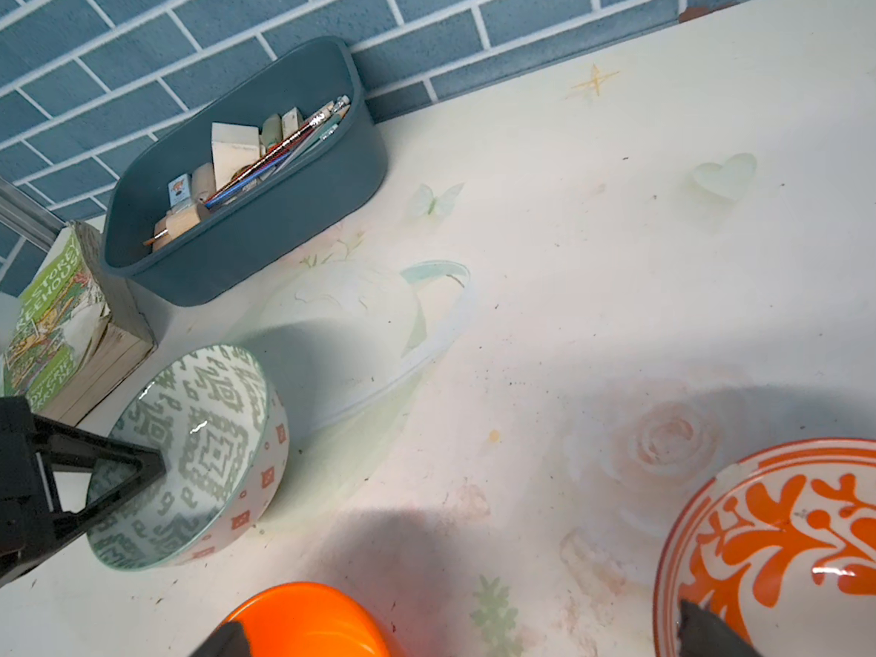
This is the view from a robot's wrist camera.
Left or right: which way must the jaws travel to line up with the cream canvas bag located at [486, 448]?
I can't find the cream canvas bag in this picture.
